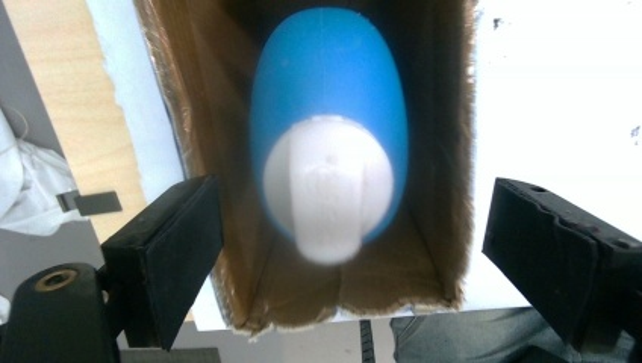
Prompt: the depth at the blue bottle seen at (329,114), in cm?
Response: approximately 9.2 cm

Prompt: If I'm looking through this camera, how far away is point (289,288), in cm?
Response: approximately 14.9 cm

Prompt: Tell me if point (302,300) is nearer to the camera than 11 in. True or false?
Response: true

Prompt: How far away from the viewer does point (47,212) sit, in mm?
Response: approximately 1031 mm

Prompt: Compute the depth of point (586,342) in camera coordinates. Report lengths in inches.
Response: approximately 2.7 in

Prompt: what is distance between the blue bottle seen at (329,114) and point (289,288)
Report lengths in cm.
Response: approximately 9.0 cm

